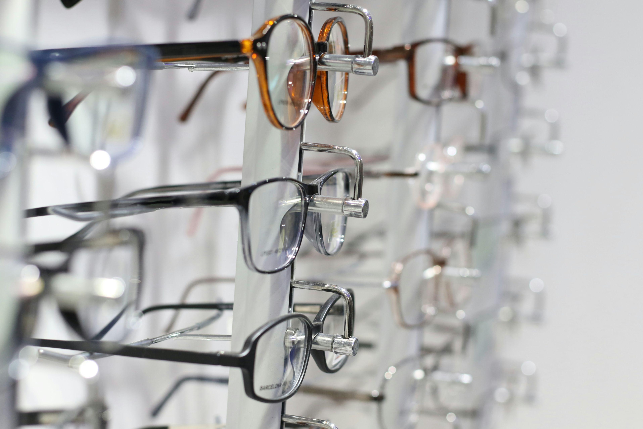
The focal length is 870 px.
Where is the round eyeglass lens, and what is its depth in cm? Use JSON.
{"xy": [290, 71], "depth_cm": 37.1}
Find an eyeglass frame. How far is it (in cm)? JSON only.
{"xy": [199, 357], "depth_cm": 34.5}
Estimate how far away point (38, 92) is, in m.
0.354
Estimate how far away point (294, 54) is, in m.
0.372
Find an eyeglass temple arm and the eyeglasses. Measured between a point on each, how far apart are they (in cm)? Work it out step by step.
Eyeglass temple arm: pixel (143, 352), depth ≈ 34.9 cm
Eyeglasses: pixel (250, 204), depth ≈ 35.9 cm
Difference in the image plane ≈ 7.3 cm
Depth difference = 35.9 − 34.9 = 1.0 cm
Straight-line distance = √(difference in the image plane² + depth difference²) = √(7.3² + 1.0²) = 7.4 cm
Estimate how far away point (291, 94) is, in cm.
37.4
